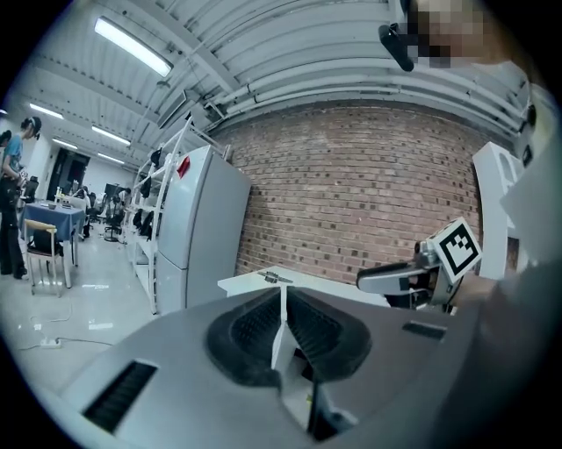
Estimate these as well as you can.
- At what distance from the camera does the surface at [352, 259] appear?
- The surface at [352, 259] sits about 34.2 in away.
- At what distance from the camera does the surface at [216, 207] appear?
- The surface at [216, 207] sits about 36.0 in away.
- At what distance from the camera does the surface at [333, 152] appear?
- The surface at [333, 152] sits about 40.3 in away.
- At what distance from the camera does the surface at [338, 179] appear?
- The surface at [338, 179] sits about 38.7 in away.
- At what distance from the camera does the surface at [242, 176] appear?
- The surface at [242, 176] sits about 43.9 in away.
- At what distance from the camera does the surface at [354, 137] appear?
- The surface at [354, 137] sits about 37.6 in away.
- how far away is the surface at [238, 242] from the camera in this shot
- It's roughly 46.9 in from the lens.
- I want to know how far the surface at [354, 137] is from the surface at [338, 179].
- They're about 17.5 in apart.
